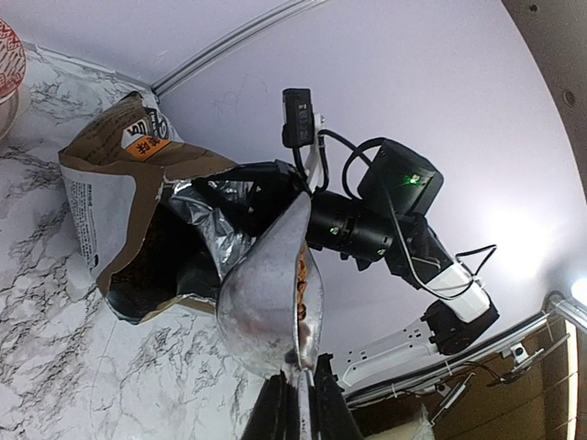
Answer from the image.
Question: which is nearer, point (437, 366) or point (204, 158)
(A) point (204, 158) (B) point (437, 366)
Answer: (A) point (204, 158)

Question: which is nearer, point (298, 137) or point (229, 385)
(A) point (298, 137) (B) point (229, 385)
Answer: (A) point (298, 137)

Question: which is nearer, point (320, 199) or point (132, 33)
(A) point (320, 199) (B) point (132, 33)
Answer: (A) point (320, 199)

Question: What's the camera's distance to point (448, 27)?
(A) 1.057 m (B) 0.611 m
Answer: (B) 0.611 m

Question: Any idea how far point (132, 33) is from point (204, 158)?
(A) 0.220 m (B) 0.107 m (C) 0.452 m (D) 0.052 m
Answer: (C) 0.452 m

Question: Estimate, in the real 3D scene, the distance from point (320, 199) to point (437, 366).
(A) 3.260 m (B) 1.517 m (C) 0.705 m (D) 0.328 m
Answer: (C) 0.705 m

